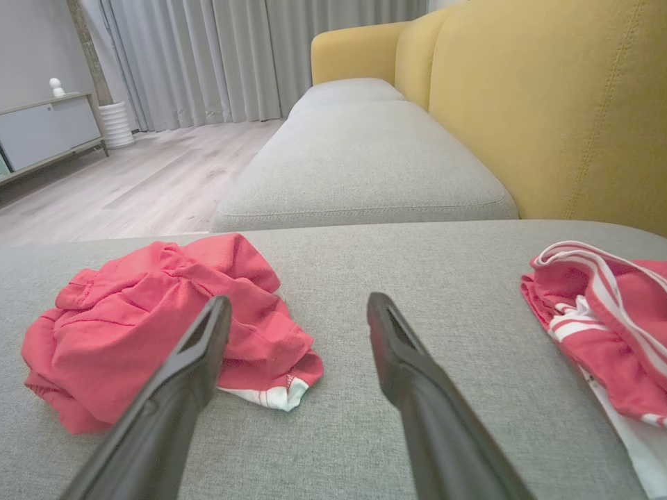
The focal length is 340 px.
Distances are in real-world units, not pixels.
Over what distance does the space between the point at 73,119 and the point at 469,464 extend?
310.0cm

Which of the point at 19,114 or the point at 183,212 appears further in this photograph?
the point at 19,114

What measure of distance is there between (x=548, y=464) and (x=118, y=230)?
5.259ft

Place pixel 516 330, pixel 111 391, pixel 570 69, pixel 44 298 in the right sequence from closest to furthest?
1. pixel 111 391
2. pixel 516 330
3. pixel 44 298
4. pixel 570 69

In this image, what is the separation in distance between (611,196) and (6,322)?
0.761 meters

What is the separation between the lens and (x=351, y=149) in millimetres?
791

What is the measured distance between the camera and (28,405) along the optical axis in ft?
0.686

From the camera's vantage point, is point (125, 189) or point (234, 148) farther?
point (234, 148)

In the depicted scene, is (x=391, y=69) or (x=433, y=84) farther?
(x=391, y=69)

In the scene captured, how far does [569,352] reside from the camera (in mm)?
216

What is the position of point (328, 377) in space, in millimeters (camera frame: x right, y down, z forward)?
(-3, 86, 226)

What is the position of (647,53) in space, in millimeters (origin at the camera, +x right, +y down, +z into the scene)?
(371, -233, 444)

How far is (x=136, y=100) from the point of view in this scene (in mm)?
3440

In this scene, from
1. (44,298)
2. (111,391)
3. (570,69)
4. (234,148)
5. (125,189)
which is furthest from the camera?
(234,148)

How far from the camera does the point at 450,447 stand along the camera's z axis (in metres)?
0.060

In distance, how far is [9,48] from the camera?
82.42 inches

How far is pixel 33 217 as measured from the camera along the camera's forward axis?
1.611 m

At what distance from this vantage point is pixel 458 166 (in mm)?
695

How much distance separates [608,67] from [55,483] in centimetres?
69.5

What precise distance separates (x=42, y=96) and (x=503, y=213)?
125.13 inches

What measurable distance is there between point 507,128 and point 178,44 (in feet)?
11.624

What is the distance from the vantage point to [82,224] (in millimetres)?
1486

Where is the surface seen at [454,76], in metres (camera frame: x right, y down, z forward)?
(0.362, -0.527, 1.124)
